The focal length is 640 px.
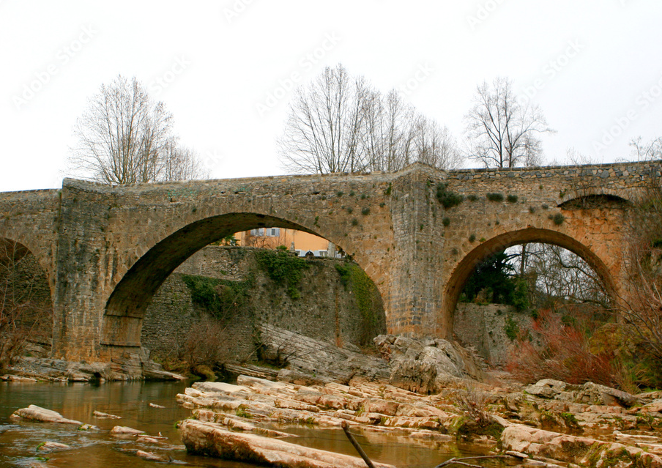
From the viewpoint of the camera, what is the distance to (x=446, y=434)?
9083 millimetres

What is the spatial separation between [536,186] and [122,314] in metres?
13.3

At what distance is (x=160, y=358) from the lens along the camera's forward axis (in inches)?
933

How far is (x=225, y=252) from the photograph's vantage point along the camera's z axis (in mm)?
28180

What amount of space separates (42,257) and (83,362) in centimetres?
354

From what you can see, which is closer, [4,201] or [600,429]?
[600,429]

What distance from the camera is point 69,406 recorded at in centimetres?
1160

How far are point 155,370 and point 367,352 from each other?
10490mm

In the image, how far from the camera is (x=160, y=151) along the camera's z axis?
3099cm

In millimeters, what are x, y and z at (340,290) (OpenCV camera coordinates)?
(429, 2628, 29644)

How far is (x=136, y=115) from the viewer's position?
28684mm

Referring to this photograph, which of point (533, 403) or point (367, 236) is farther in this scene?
point (367, 236)

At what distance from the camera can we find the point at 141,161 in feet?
94.6

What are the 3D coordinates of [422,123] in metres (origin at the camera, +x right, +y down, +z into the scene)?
(4.81, -5.78, 33.23)

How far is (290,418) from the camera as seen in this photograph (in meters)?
10.3

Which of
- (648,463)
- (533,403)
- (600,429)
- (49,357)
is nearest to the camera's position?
(648,463)

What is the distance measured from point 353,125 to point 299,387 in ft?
56.5

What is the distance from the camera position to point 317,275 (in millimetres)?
29178

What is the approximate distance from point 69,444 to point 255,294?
65.4 ft

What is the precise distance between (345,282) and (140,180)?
10.5 meters

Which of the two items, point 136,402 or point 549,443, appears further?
point 136,402

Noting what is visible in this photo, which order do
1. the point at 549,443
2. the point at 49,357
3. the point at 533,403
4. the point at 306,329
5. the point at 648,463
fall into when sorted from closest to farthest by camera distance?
the point at 648,463 < the point at 549,443 < the point at 533,403 < the point at 49,357 < the point at 306,329

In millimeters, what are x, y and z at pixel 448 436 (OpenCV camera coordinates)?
(1666, 2863, 8982)
